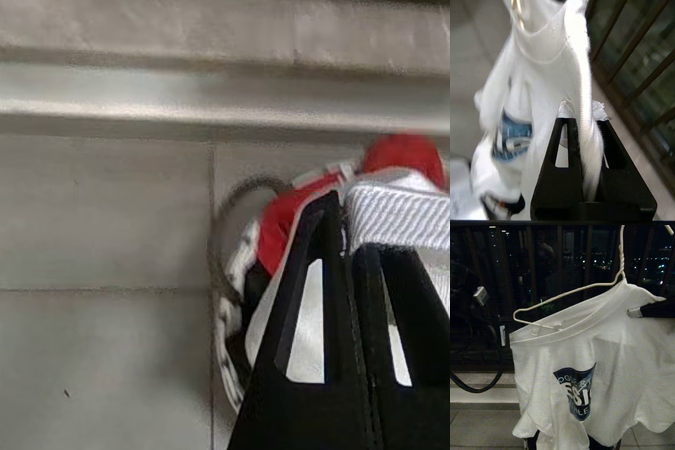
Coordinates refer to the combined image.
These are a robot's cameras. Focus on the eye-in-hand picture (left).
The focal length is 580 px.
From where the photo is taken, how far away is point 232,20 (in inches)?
27.77

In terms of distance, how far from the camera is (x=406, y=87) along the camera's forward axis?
75.9cm

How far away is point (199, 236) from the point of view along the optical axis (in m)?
0.927

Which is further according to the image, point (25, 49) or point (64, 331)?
point (64, 331)

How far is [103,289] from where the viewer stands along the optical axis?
897 millimetres

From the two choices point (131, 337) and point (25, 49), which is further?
point (131, 337)

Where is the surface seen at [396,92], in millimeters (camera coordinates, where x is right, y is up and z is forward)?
(240, 186, 792)

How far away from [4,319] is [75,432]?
194 millimetres

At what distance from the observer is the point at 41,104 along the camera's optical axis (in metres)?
0.872

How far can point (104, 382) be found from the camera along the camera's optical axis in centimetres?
86.3

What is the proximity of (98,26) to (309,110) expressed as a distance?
13.19 inches

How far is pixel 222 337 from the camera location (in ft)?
1.835

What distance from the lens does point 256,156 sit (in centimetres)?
96.6

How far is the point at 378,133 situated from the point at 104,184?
1.456 ft

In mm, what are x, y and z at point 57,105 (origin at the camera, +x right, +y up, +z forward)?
(-239, 173, 874)

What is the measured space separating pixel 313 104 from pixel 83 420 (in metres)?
0.567
